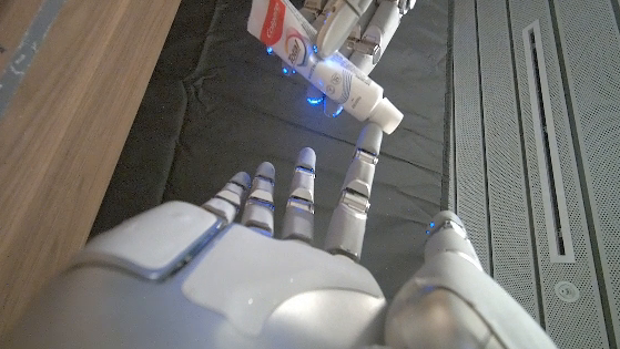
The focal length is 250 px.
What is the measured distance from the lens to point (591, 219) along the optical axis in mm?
970

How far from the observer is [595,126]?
1.068 meters

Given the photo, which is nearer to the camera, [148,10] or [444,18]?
[148,10]

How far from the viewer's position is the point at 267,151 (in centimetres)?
58.1

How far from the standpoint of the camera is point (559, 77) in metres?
1.251

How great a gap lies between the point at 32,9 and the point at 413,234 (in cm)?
78.3

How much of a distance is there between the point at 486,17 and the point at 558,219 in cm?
140.5

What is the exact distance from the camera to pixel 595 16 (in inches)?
48.18

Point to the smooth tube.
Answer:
(319,63)

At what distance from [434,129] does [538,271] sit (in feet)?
2.743

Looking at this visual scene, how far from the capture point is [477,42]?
172.7cm

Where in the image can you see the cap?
(387, 113)

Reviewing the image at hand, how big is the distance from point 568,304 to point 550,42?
49.81 inches

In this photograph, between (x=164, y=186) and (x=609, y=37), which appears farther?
(x=609, y=37)

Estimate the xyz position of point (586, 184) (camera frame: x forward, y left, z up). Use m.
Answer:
(1.021, -1.201, -0.041)

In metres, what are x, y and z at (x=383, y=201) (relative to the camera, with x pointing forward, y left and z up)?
(0.685, -0.208, -0.070)

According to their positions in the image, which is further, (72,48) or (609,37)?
(609,37)

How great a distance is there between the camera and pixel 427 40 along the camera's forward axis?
905 mm

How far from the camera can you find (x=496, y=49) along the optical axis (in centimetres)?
159.1
